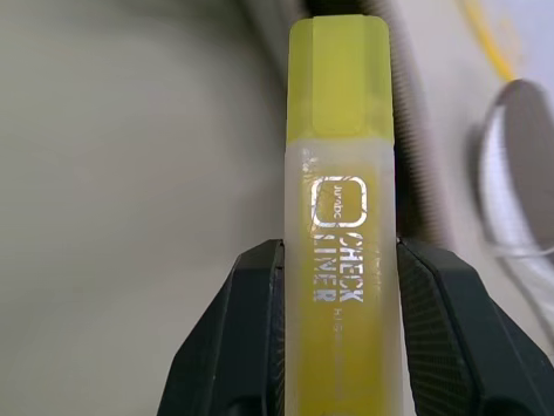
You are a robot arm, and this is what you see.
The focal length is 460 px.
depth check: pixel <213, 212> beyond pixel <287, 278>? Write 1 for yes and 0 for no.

1

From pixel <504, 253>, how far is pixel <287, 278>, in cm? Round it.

~31 centimetres

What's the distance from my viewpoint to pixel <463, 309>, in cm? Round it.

~7 centimetres

